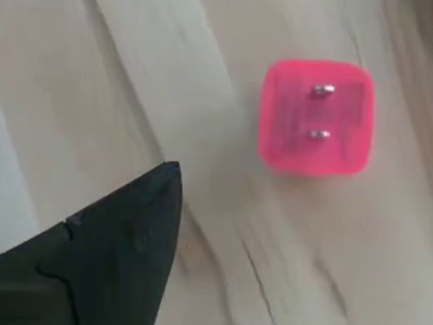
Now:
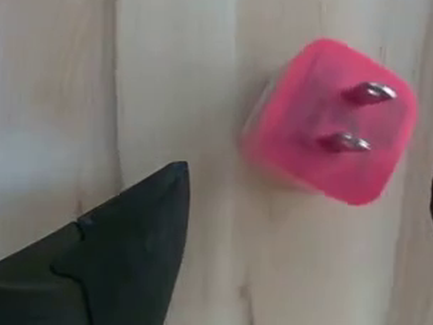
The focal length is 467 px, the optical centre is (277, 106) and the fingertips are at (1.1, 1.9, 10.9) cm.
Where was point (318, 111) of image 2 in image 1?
[296, 116]
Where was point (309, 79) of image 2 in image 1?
[278, 96]
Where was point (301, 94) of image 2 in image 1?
[277, 109]
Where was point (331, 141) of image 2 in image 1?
[312, 136]
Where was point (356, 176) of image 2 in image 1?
[343, 152]
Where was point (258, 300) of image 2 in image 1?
[333, 268]
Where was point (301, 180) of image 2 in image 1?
[306, 171]
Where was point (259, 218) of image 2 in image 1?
[305, 207]
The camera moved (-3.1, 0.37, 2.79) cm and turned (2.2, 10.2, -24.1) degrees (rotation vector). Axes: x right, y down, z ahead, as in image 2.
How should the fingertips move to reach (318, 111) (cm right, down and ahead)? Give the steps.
In image 1: (296, 116)
Lens distortion: small
With the camera's turn undone = (296, 116) rotated by (-2.2, -10.2, 24.1) degrees = (205, 123)
Shift in x = 205 − 318 = -113 px
Pixels from centre = 205 − 277 = -72 px
Depth = (focal length × move right − pixels from centre × move ahead) / shift = (467 × (-3.1) − (-72) × 2.79) / (-113) = (-1447.7 − (-200.88)) / (-113) = -1246.82 / (-113) = 11.0 cm
Right of the camera = (x − centre x) × depth / focal length = (318 − 277) × 11.0 / 467 = 1.0 cm
Down from the camera = (y − centre y) × depth / focal length = (111 − 106) × 11.0 / 467 = 0.1 cm
From the fingertips = (right, down, depth) − fingertips = (1.0, 0.1, 11.0) − (1.1, 1.9, 10.9) = (-0.1, -1.8, 0.1) cm
Between the fingers? maybe
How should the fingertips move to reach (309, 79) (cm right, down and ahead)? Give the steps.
In image 1: (278, 96)
Lens distortion: small
With the camera's turn undone = (278, 96) rotated by (-2.2, -10.2, 24.1) degrees = (197, 97)
Shift in x = 197 − 309 = -112 px
Pixels from centre = 197 − 277 = -80 px
Depth = (focal length × move right − pixels from centre × move ahead) / shift = (467 × (-3.1) − (-80) × 2.79) / (-112) = (-1447.7 − (-223.2)) / (-112) = -1224.5 / (-112) = 10.9 cm
Right of the camera = (x − centre x) × depth / focal length = (309 − 277) × 10.9 / 467 = 0.7 cm
Down from the camera = (y − centre y) × depth / focal length = (79 − 106) × 10.9 / 467 = -0.6 cm
From the fingertips = (right, down, depth) − fingertips = (0.7, -0.6, 10.9) − (1.1, 1.9, 10.9) = (-0.4, -2.5, 0.0) cm
Between the fingers? no
